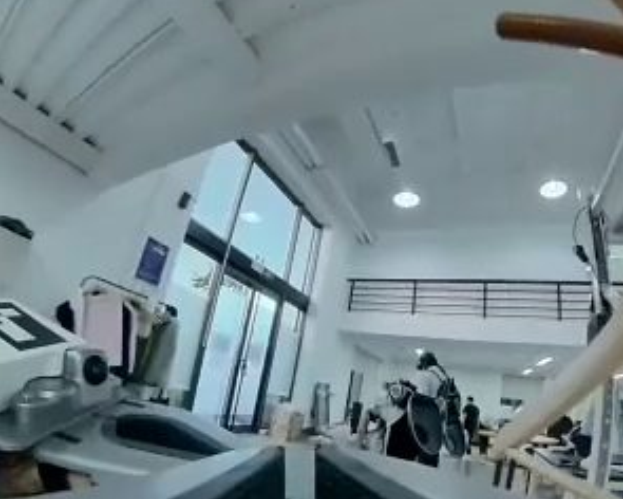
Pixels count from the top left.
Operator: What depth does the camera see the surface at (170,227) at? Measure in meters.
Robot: 3.187
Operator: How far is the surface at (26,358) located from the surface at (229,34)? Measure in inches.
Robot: 70.7
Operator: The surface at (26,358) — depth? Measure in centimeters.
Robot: 11.8
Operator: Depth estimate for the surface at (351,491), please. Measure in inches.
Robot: 3.0
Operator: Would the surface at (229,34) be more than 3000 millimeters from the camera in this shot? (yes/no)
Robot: No
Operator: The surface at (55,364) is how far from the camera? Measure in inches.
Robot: 5.4
